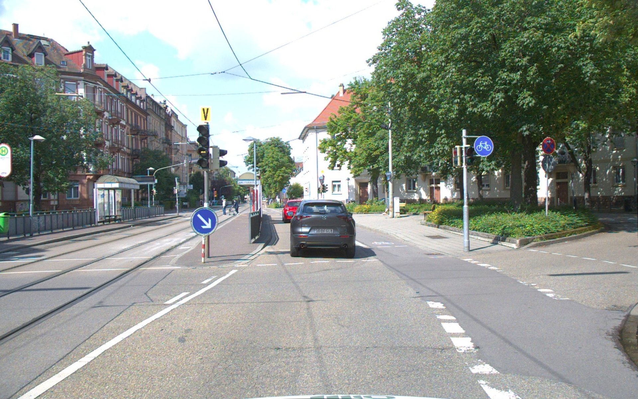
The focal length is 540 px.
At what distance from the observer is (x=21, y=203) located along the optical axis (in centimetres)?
5910

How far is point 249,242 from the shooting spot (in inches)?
714

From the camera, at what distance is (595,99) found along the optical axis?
21010 millimetres

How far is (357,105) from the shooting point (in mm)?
61790

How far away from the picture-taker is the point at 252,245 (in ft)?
57.0

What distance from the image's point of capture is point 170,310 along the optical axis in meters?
7.56

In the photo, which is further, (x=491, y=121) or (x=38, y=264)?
(x=491, y=121)

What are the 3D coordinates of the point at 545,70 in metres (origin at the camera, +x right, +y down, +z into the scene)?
(8.87, -4.77, 21.46)

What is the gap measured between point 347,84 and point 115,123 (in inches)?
1245

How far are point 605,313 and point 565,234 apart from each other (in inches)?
501

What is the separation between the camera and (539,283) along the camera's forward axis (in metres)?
9.45

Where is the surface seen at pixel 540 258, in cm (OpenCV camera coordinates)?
(524, 145, 1304)

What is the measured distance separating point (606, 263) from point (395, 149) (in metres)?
30.1

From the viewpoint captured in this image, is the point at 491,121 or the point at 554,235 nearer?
the point at 554,235

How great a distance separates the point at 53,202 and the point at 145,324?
57.8 meters

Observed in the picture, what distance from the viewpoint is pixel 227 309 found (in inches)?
300

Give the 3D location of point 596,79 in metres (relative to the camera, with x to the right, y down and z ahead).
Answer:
(10.44, -4.28, 20.59)

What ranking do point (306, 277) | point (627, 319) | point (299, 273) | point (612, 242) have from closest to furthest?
point (627, 319) → point (306, 277) → point (299, 273) → point (612, 242)

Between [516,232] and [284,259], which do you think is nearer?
[284,259]

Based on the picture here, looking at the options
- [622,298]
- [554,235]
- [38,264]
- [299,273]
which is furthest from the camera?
[554,235]

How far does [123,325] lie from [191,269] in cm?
583

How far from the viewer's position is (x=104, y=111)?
65.1 metres

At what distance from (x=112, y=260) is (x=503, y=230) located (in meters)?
12.5
